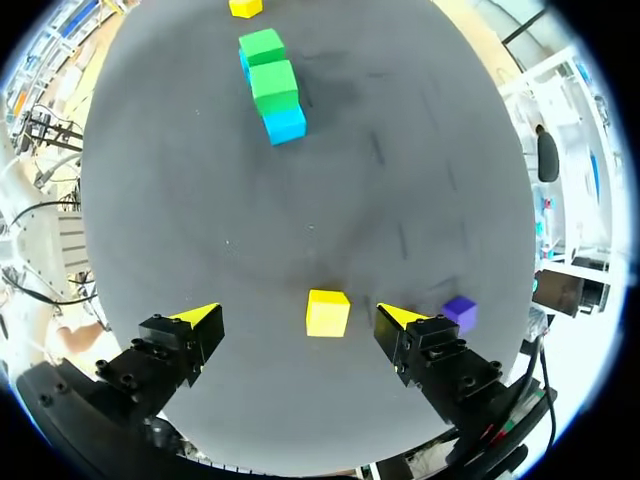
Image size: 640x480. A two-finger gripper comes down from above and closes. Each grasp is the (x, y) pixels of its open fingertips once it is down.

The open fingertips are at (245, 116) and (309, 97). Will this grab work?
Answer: Yes

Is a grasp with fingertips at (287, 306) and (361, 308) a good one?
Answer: Yes

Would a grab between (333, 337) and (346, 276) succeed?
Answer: Yes

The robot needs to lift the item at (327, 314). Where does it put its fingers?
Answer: [[295, 306], [353, 309]]

